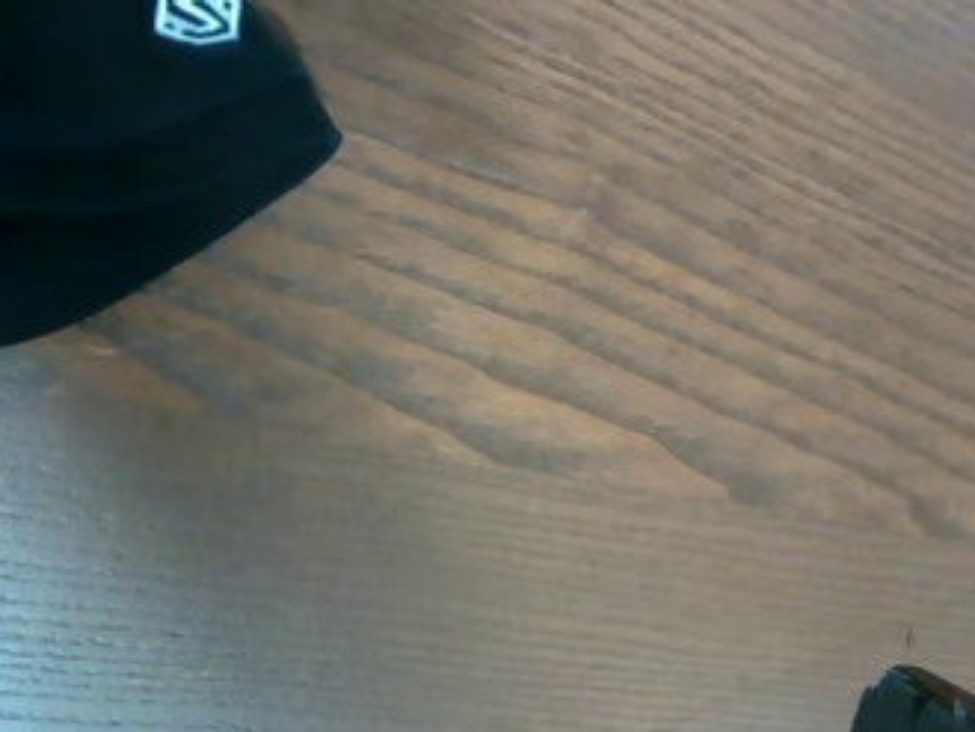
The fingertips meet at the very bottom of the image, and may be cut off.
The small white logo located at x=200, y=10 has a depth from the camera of 19.8 centimetres.
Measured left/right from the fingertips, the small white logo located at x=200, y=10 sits 4.2 centimetres left.
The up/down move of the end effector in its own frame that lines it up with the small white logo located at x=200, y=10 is 5.4 centimetres up.
